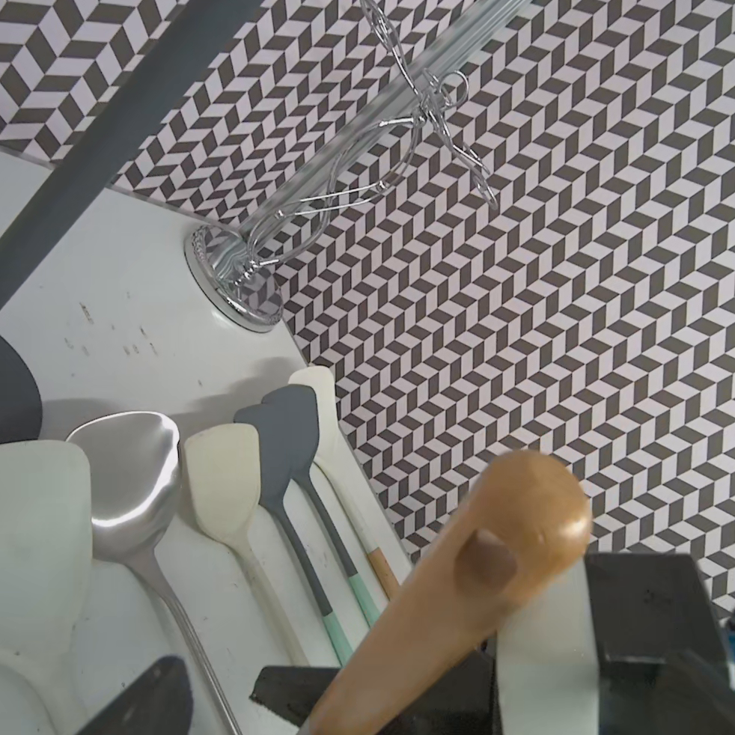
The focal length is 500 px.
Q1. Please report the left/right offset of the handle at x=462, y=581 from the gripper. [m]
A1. right by 0.013 m

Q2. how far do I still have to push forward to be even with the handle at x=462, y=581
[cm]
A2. 1.4 cm

